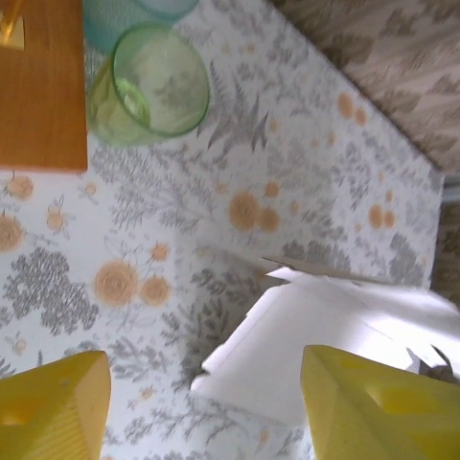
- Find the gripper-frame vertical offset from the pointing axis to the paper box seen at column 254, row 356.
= Down by 221 millimetres.
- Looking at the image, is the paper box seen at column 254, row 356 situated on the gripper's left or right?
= right
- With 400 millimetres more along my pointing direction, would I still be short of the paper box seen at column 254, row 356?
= No.
